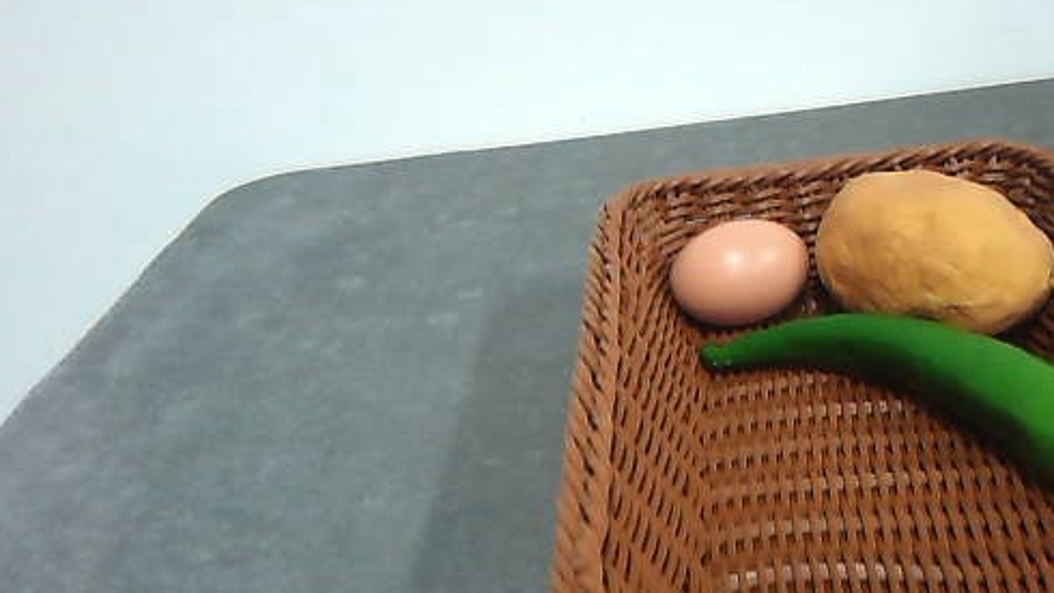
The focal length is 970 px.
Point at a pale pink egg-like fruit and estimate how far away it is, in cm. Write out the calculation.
Pixel: (738, 271)
Edges: (670, 273), (807, 273)
Size in pixels = 807 - 670 = 137 px
Actual size ~ 5.7 cm
Distance = focal length * actual size / size in pixels = 970 * 5.7 / 137 = 40.4 cm
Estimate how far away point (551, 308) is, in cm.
47.4
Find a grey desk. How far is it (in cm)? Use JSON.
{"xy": [265, 525], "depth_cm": 35.2}
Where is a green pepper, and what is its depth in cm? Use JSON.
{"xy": [953, 387], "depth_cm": 32.2}
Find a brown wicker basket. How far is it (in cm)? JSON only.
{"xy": [652, 525], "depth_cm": 27.1}
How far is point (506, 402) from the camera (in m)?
0.406
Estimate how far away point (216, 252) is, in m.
0.598
